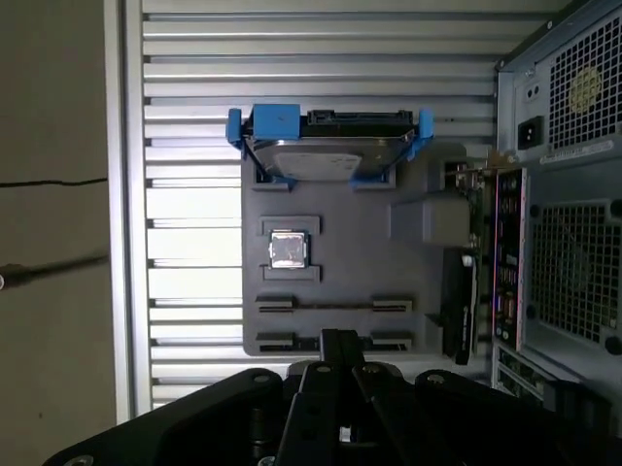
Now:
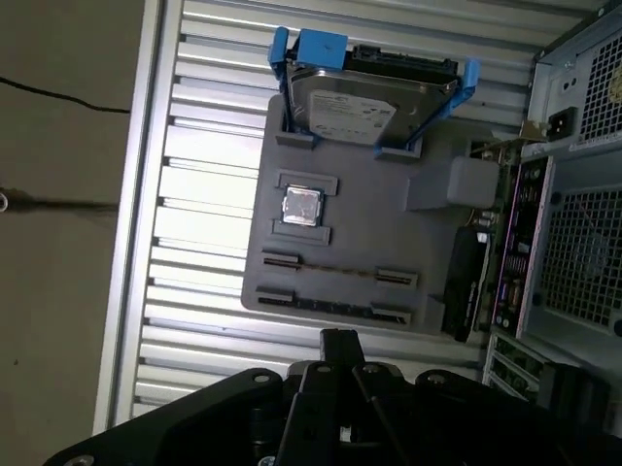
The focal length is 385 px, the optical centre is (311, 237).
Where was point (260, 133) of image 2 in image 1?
[238, 182]
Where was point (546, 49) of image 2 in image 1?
[505, 58]
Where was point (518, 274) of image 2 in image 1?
[510, 286]
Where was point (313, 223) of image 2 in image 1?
[302, 265]
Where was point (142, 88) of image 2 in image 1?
[115, 157]
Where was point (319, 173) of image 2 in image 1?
[300, 215]
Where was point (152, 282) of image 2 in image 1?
[154, 343]
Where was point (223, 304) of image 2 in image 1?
[226, 354]
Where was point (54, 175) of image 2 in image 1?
[50, 226]
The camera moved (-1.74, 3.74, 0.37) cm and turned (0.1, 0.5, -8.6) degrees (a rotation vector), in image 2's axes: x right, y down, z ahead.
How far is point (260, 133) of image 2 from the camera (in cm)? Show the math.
In image 1: (238, 182)
Lens distortion: small
With the camera's turn undone = (238, 182) rotated by (-0.1, -0.5, 8.6) degrees = (244, 172)
Shift in y = 172 - 133 = 39 px
Pixels from centre = 172 - 237 = -65 px
Depth = (focal length * move down - pixels from centre * move ahead) / shift = (385 * 3.74 - (-65) * 0.37) / 39 = (1439.9 - (-24.05)) / 39 = 1463.95 / 39 = 37.5 cm
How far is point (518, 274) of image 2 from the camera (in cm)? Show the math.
In image 1: (510, 286)
Lens distortion: small
With the camera's turn undone = (510, 286) rotated by (-0.1, -0.5, 8.6) degrees = (496, 315)
Shift in y = 315 - 274 = 41 px
Pixels from centre = 315 - 237 = 78 px
Depth = (focal length * move down - pixels from centre * move ahead) / shift = (385 * 3.74 - 78 * 0.37) / 41 = (1439.9 - 28.86) / 41 = 1411.04 / 41 = 34.4 cm
